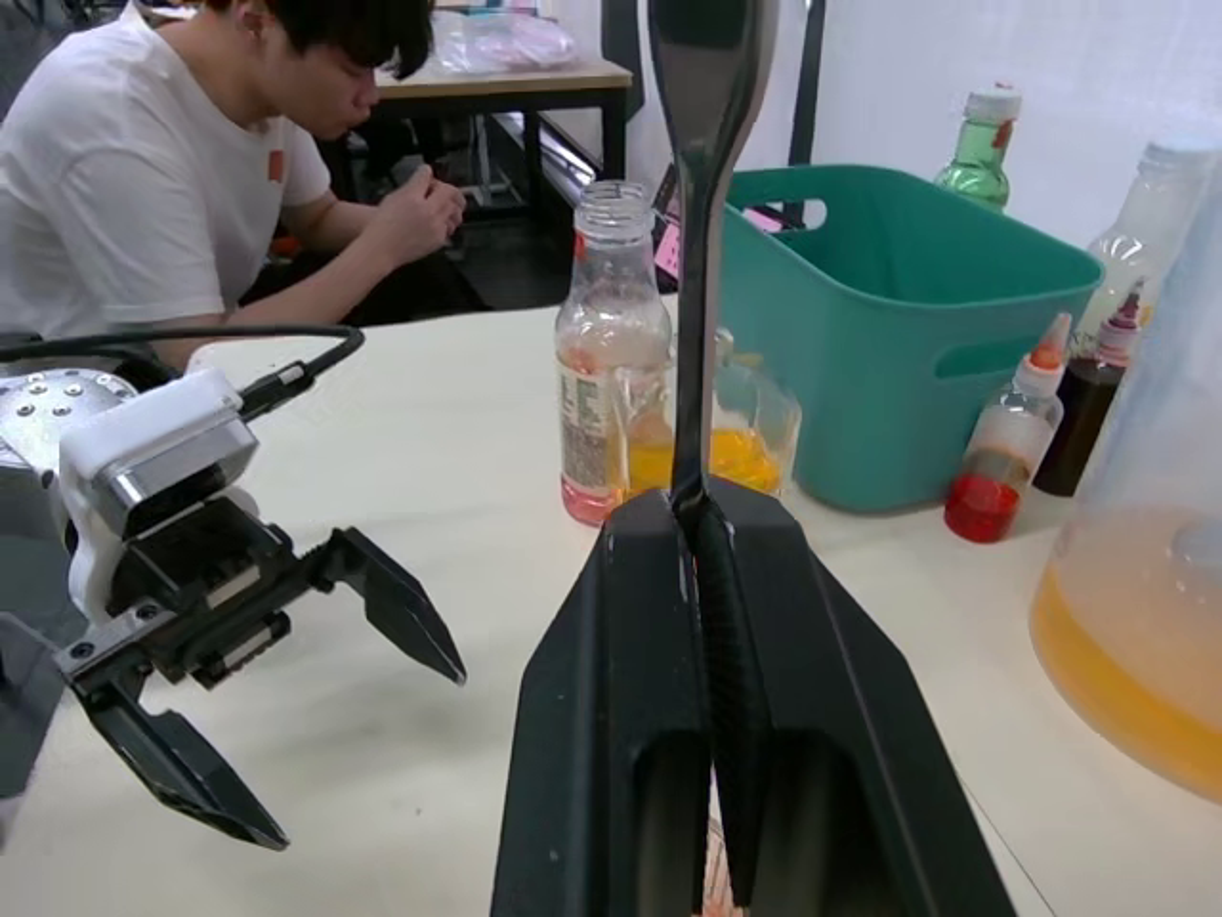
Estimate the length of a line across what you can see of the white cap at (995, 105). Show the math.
True size ≈ 4.1 cm
Endpoints: (967, 105), (1020, 105)
Size in pixels = 1020 - 967 = 53 px
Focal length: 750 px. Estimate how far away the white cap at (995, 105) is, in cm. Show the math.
Depth = focal length * true size / size in pixels = 750 * 4.1 / 53 = 58.0 cm
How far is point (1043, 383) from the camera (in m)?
0.418
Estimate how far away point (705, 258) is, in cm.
8.5
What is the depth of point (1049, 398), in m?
0.422
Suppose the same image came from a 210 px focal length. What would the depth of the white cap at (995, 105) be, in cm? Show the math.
Depth = focal length * true size / size in pixels = 210 * 4.1 / 53 = 16.2 cm
